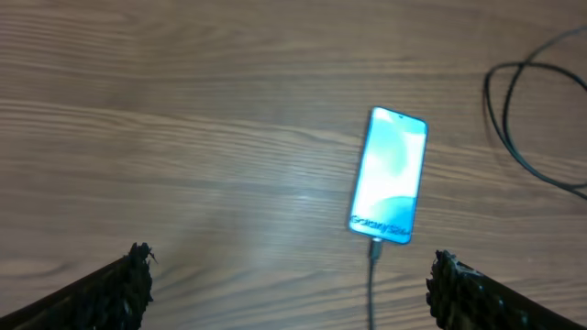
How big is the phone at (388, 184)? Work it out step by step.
True size ≈ 15.6 cm
Opposite edges: (378, 237), (403, 114)
Apparent size = √((403 - 378)² + (237 - 114)²) = 126 px
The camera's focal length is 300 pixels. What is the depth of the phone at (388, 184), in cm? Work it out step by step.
Distance = focal length · true size / apparent size = 300 · 15.6 / 126 = 37.1 cm
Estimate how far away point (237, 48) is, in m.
0.370
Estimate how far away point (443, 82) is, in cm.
40.7
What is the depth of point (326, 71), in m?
0.382
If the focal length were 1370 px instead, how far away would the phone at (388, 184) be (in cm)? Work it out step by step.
Distance = focal length · true size / apparent size = 1370 · 15.6 / 126 = 169.6 cm
